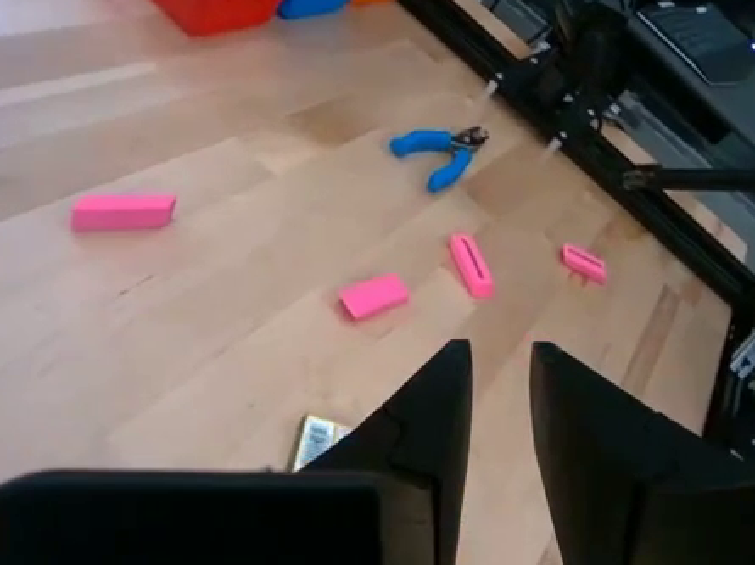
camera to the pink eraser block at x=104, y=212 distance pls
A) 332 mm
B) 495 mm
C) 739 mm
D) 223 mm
A
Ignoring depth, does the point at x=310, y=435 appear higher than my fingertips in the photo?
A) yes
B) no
B
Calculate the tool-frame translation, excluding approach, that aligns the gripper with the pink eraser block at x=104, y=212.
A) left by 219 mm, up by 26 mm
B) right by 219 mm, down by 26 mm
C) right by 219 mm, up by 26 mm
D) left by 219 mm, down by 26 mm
D
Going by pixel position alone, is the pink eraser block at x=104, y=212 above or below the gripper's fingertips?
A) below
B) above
B
